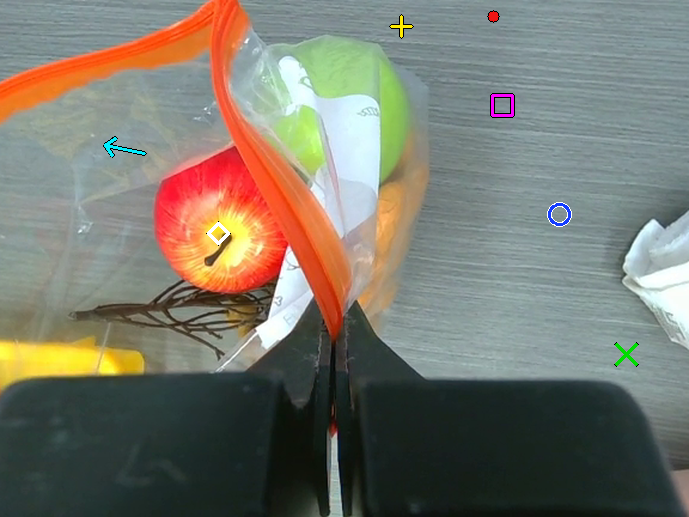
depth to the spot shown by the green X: 330 mm
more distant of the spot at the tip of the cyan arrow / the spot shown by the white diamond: The spot at the tip of the cyan arrow
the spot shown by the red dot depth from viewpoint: 327 mm
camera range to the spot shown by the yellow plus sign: 333 mm
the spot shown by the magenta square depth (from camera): 330 mm
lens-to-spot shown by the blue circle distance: 329 mm
